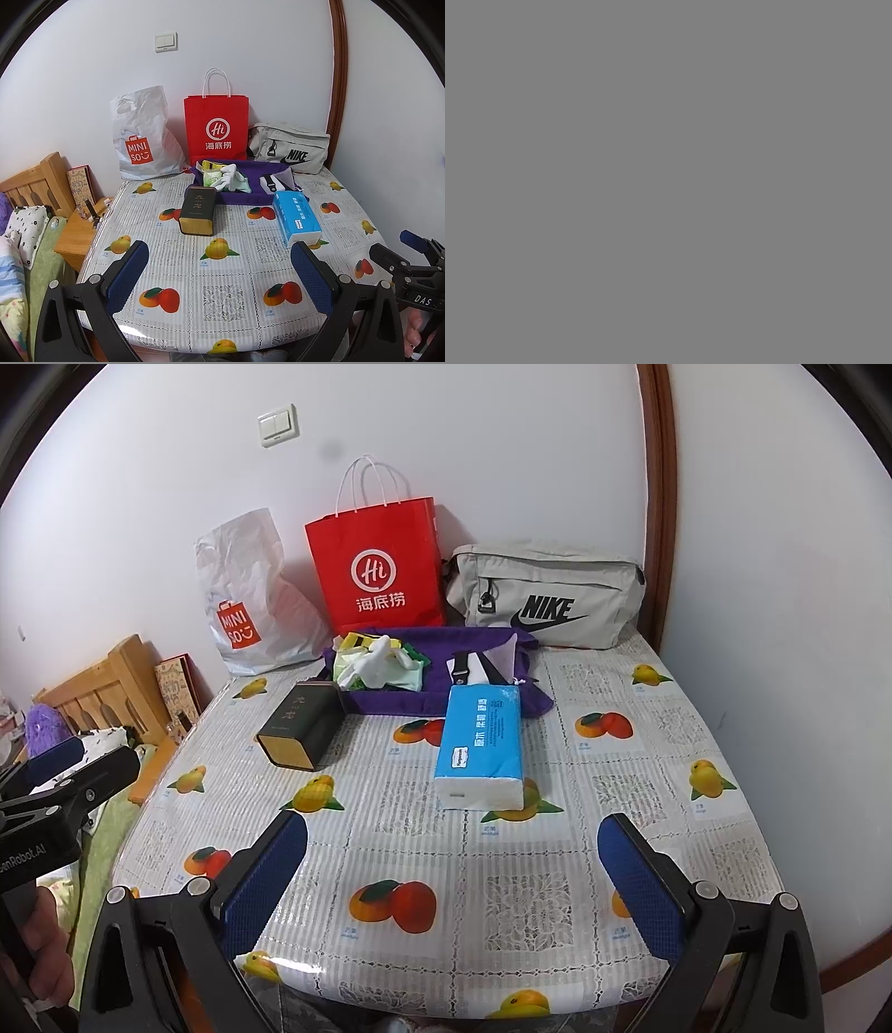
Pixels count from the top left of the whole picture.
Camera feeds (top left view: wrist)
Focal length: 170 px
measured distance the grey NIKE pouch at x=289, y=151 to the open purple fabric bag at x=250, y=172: 7.0 inches.
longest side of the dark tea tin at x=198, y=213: 5.2 inches.
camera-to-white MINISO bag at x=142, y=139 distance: 18.8 inches.
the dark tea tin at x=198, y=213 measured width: 3.1 inches.
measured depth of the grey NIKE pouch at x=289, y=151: 23.8 inches.
